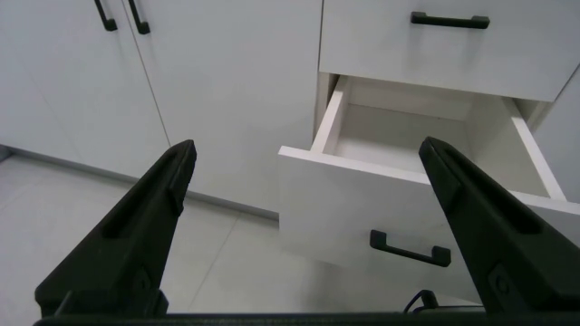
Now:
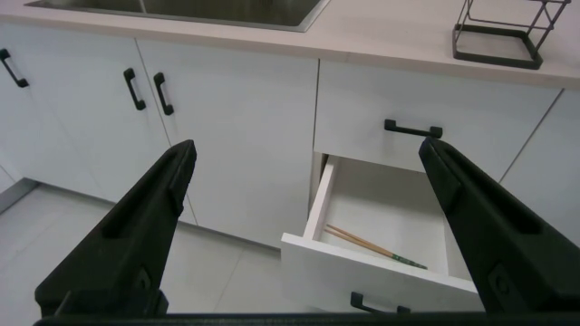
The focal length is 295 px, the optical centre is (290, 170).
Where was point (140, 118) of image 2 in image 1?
[111, 43]
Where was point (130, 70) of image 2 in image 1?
out of view
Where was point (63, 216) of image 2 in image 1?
[37, 186]
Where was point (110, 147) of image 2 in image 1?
[81, 91]
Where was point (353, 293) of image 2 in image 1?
[374, 232]
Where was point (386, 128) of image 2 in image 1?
[413, 21]
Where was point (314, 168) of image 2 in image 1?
[320, 97]
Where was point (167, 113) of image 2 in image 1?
[142, 33]
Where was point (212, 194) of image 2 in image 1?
[199, 145]
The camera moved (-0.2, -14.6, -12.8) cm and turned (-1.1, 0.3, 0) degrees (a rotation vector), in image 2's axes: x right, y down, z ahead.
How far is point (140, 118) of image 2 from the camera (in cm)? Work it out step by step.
Same point in image 1: (111, 43)
Lens distortion: small
Without the rotation = (111, 43) rotated by (1.1, -0.3, 0) degrees = (107, 36)
Parallax in y = 36 - 118 = -82 px
Pixels from centre = 36 - 170 = -134 px
Depth = (focal length * move down - pixels from centre * move ahead) / parallax = (295 * (-14.6) - (-134) * (-12.8)) / (-82) = (-4307 - 1715.2) / (-82) = -6022.2 / (-82) = 73.4 cm
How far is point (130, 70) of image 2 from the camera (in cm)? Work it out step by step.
Same point in image 1: out of view, so can't triangulate
Depth by eye ≈ 64.7 cm
